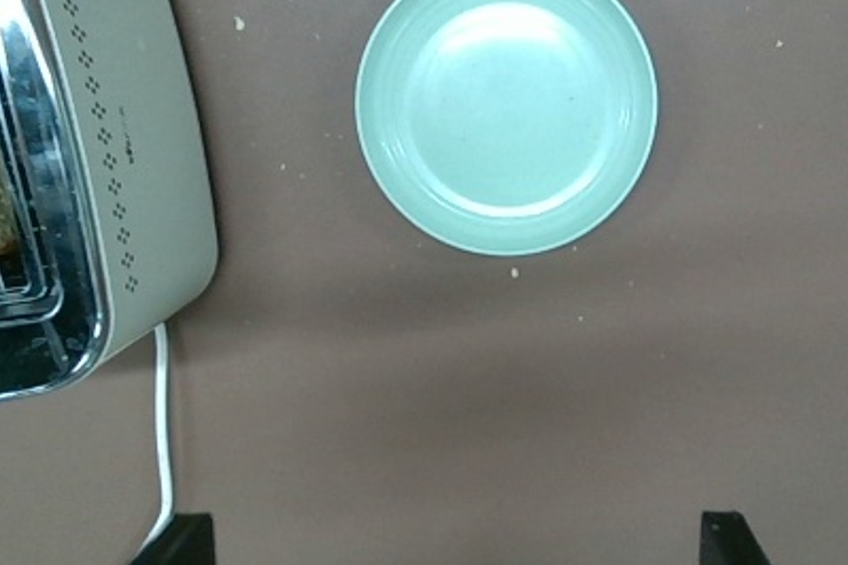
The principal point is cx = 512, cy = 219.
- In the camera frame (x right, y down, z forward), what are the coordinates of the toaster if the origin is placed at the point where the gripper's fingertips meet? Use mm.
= (-212, -161, 240)
